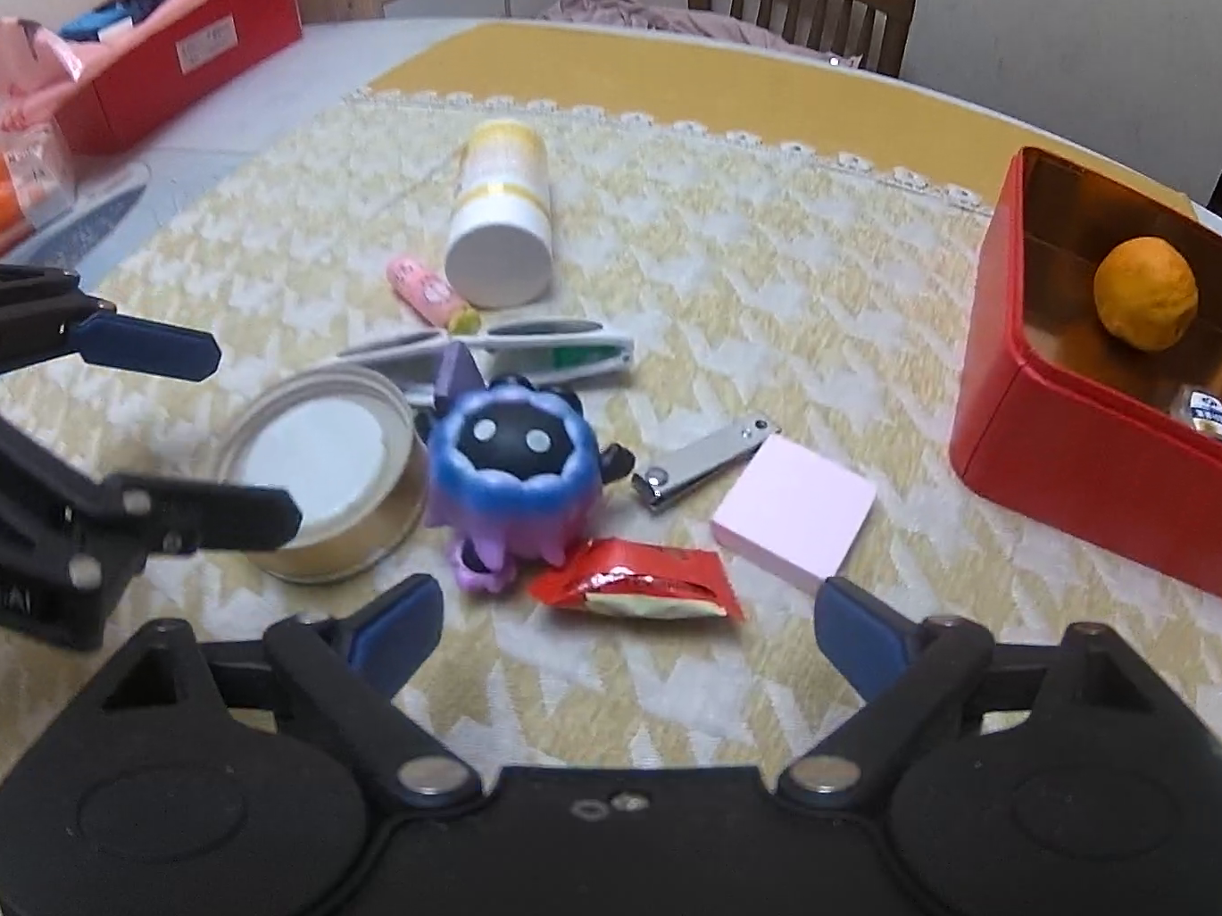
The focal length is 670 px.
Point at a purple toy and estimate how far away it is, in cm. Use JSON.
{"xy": [519, 470], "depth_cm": 17.3}
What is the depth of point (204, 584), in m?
0.194
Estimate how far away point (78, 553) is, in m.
0.094
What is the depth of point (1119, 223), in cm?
26.9
